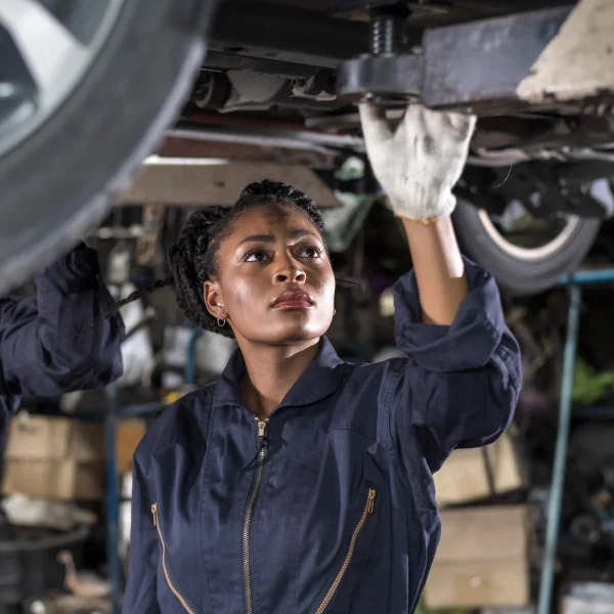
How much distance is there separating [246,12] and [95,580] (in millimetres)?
3259

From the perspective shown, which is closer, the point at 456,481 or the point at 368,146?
the point at 368,146

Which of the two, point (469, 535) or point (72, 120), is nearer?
point (72, 120)

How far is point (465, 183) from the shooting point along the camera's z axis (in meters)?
2.31

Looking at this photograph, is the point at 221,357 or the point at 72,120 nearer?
the point at 72,120

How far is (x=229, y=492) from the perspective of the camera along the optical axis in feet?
4.23

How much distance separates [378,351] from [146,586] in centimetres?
271

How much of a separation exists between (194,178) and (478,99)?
4.51 ft

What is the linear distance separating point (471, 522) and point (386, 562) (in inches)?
92.5

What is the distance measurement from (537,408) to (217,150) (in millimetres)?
2309

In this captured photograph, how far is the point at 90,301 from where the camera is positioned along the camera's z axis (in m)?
1.43

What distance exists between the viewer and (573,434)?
421 centimetres

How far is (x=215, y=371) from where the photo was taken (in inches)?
148

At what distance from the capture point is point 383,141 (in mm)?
958

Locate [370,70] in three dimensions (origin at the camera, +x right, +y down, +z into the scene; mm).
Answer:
(65, -242, 948)

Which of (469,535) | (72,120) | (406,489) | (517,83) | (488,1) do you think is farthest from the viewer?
(469,535)

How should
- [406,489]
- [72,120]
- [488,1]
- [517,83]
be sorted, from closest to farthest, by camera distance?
[72,120]
[517,83]
[488,1]
[406,489]

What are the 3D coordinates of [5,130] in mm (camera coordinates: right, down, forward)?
(-230, -135, 708)

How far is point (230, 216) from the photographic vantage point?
144cm

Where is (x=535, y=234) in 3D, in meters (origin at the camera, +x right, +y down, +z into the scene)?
(0.72, -0.23, 2.93)

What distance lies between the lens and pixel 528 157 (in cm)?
201

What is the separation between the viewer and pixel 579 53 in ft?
2.70

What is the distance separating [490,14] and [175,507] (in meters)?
0.77
